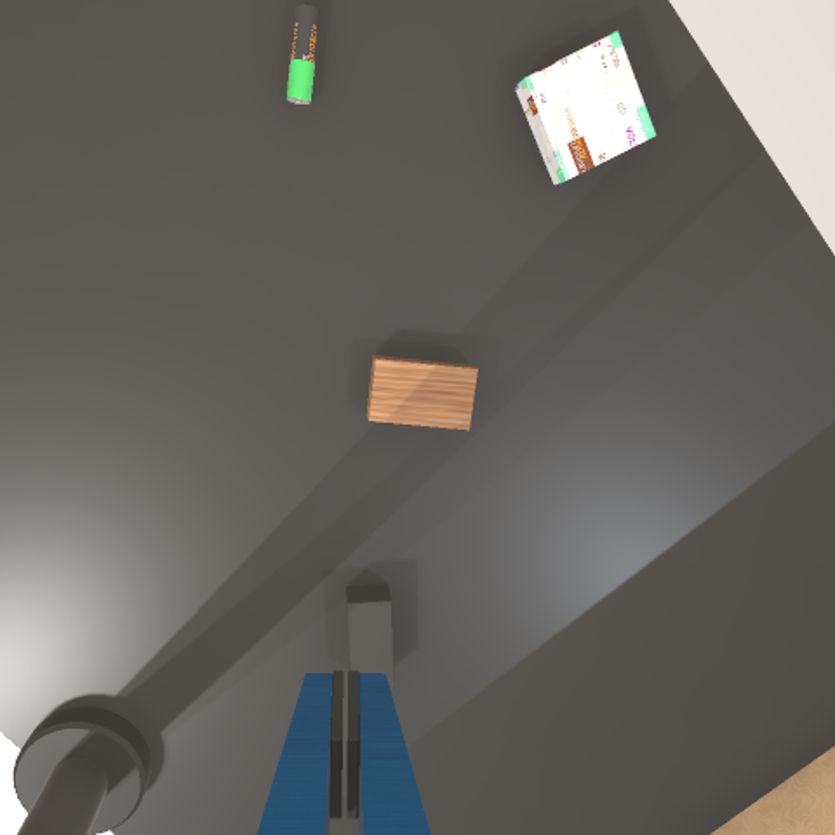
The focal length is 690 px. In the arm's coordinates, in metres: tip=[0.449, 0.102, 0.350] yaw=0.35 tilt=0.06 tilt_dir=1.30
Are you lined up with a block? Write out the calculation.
Block: pixel (421, 392)
Spot straight below the gripper: (330, 415)
Gap right in the image ≈ 0.056 m
Gap up in the image ≈ 0.020 m
Image right, in the arm's axes = (cos(yaw), sin(yaw)) = (cos(0.35), sin(0.35)) = (0.939, 0.343)
Image up, in the arm's axes = (-sin(yaw), cos(yaw)) = (-0.343, 0.939)
Move = gap right × image right + gap up × image up = 0.056 × (0.939, 0.343) + 0.020 × (-0.343, 0.939) = (0.046, 0.038) m
New position = tip + move = (0.449, 0.102) + (0.046, 0.038) = (0.495, 0.140) m
Distance to move = √(0.046² + 0.038²) = 0.060 m
Lined up (within 0.02 m)? 0.060 ≥ 0.02, so no
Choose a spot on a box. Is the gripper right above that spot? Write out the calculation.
Box: pixel (585, 108)
Spot straight below the gripper: (330, 415)
Gap right in the image ≈ 0.146 m
Gap up in the image ≈ 0.186 m
Image right, in the arm's axes = (cos(yaw), sin(yaw)) = (cos(0.35), sin(0.35)) = (0.939, 0.343)
Image up, in the arm's axes = (-sin(yaw), cos(yaw)) = (-0.343, 0.939)
Move = gap right × image right + gap up × image up = 0.146 × (0.939, 0.343) + 0.186 × (-0.343, 0.939) = (0.073, 0.225) m
New position = tip + move = (0.449, 0.102) + (0.073, 0.225) = (0.522, 0.327) m
Distance to move = √(0.073² + 0.225²) = 0.237 m
Lined up (within 0.02 m)? 0.237 ≥ 0.02, so no
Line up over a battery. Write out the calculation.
Battery: pixel (303, 54)
Spot straight below the gripper: (330, 415)
Gap right in the image ≈ -0.017 m
Gap up in the image ≈ 0.213 m
Image right, in the arm's axes = (cos(yaw), sin(yaw)) = (cos(0.35), sin(0.35)) = (0.939, 0.343)
Image up, in the arm's axes = (-sin(yaw), cos(yaw)) = (-0.343, 0.939)
Move = gap right × image right + gap up × image up = -0.017 × (0.939, 0.343) + 0.213 × (-0.343, 0.939) = (-0.089, 0.194) m
New position = tip + move = (0.449, 0.102) + (-0.089, 0.194) = (0.360, 0.296) m
Distance to move = √((-0.089)² + 0.194²) = 0.213 m
Lined up before moving (within 0.02 m)? 0.213 ≥ 0.02, so no
